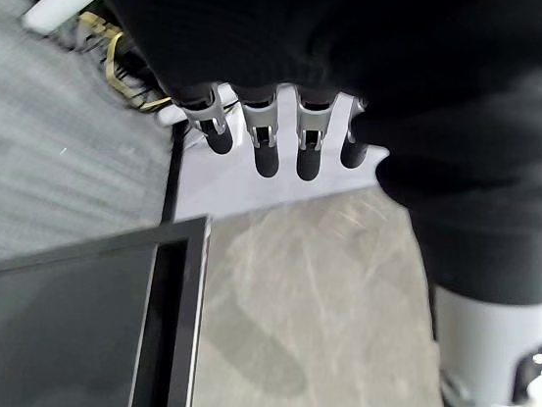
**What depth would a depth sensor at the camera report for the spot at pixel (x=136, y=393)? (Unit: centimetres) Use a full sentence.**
In this image, the depth of the spot at pixel (x=136, y=393) is roughly 23.7 centimeters.

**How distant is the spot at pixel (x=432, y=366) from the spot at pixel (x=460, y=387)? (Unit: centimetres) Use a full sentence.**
As the crow flies, the spot at pixel (x=460, y=387) to the spot at pixel (x=432, y=366) is 10.8 centimeters.

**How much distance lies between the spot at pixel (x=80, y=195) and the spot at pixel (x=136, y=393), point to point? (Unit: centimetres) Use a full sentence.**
As the crow flies, the spot at pixel (x=80, y=195) to the spot at pixel (x=136, y=393) is 67.0 centimeters.

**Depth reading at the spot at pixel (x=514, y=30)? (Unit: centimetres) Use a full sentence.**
The camera sees the spot at pixel (x=514, y=30) at a depth of 4.0 centimeters.

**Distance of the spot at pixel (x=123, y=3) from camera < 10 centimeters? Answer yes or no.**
Yes.

